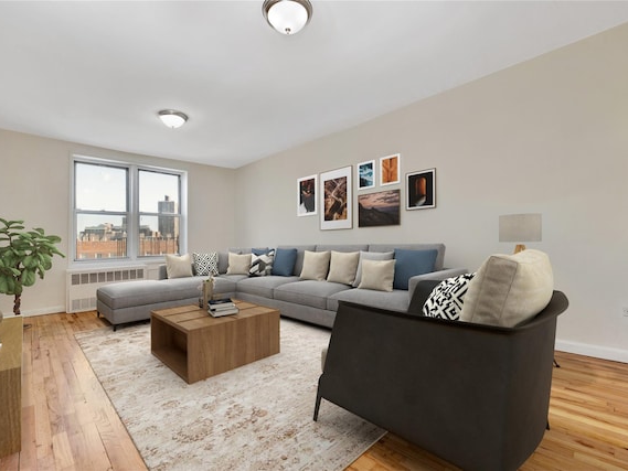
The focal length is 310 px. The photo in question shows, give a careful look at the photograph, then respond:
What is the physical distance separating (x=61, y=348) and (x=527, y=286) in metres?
3.66

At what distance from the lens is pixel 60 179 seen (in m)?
4.36

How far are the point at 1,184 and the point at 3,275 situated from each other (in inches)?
60.2

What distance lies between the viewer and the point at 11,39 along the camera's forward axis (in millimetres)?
2237

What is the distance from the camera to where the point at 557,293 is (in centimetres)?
146

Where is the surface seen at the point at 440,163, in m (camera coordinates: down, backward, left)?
(-0.79, -3.41, -1.38)

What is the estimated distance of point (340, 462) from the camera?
1.36 m

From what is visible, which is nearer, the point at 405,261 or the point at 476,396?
the point at 476,396

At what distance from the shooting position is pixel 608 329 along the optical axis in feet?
8.15

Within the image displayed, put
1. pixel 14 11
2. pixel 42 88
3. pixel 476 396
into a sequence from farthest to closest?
1. pixel 42 88
2. pixel 14 11
3. pixel 476 396

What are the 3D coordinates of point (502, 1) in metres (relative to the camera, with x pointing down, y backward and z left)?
(-1.54, -2.07, -1.24)

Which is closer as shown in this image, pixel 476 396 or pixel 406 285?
pixel 476 396

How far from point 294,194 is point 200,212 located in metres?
2.06

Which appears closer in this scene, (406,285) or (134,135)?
(406,285)

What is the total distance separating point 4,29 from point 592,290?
16.0 feet

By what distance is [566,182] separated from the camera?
8.66ft

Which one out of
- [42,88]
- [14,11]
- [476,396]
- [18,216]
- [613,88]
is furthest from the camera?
[18,216]

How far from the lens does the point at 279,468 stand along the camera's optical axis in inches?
51.9

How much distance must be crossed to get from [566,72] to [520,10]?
863 mm

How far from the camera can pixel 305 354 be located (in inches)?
103

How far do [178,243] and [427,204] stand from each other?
4504mm

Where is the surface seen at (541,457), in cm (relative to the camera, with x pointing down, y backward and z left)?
(100, -143, -103)

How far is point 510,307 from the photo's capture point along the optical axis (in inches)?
44.5
